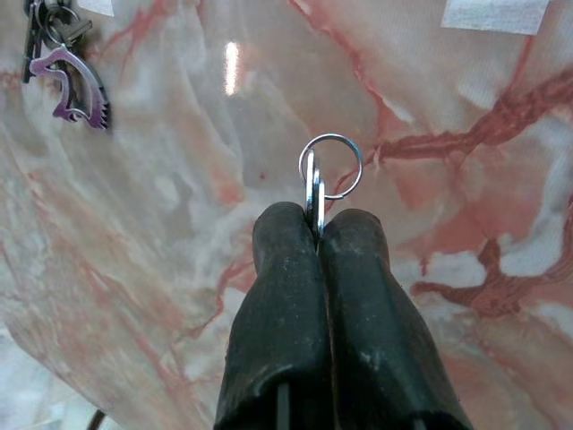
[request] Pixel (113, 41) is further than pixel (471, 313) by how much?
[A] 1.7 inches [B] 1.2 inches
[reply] A
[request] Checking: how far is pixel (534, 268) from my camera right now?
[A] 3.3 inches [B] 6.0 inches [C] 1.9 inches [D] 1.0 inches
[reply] B
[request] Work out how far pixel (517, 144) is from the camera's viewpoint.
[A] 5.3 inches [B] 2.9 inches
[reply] A
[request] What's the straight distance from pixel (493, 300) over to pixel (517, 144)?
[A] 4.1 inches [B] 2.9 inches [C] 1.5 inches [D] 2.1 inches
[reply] B
